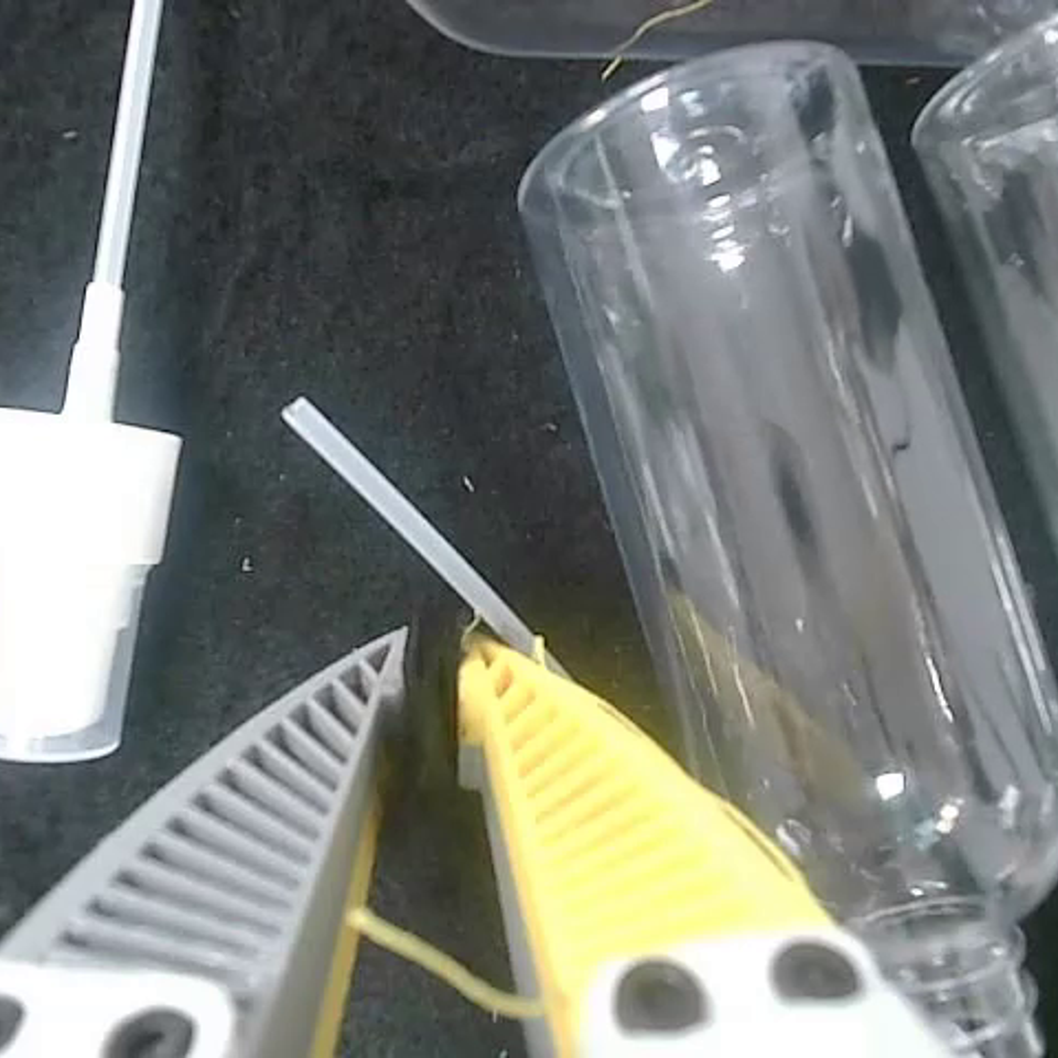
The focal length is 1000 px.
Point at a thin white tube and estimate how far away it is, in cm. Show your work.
Location: (380, 508)
Endpoints: (291, 406), (532, 647)
Span in pixels = sqrt((532 - 291)**2 + (647 - 406)**2) = 341 px
Real span ~ 4.9 cm
Depth = focal length * real span / span in pixels = 1000 * 4.9 / 341 = 14.4 cm
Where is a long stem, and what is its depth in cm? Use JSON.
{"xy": [124, 177], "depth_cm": 14.9}
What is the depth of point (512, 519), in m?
0.14
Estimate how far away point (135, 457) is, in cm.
13.3
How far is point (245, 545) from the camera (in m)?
0.14
